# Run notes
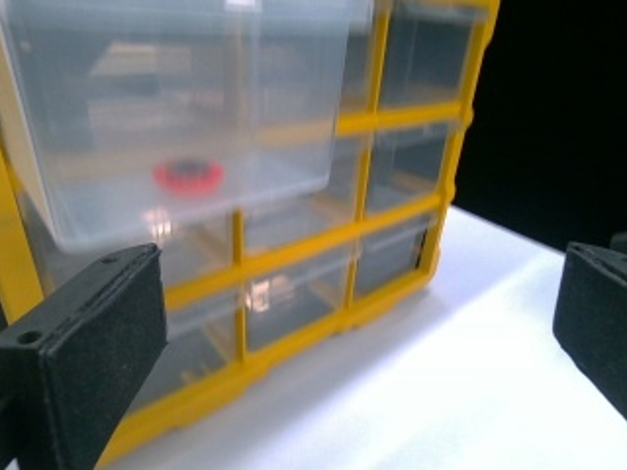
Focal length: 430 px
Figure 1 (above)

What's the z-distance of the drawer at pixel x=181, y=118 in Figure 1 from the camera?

About 5.7 inches.

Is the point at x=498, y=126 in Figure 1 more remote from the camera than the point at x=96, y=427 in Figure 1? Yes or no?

Yes.

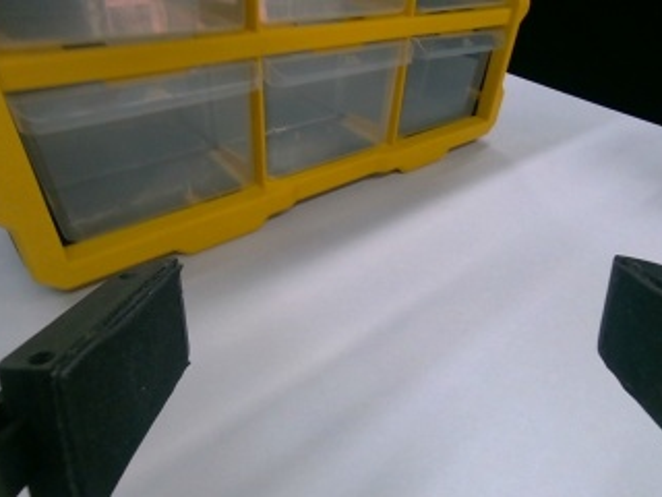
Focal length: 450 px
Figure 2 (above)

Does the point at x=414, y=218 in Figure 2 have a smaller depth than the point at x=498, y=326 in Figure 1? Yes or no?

Yes.

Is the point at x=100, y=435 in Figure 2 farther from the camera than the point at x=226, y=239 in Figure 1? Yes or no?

No.

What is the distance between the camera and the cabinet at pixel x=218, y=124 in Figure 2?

About 10.2 inches.

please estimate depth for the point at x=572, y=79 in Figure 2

About 38.6 inches.

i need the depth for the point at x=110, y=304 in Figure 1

About 2.9 inches.

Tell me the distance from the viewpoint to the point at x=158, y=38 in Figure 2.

About 8.4 inches.

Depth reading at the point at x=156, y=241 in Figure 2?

About 10.1 inches.

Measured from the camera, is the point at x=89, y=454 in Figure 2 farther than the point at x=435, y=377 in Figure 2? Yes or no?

No.

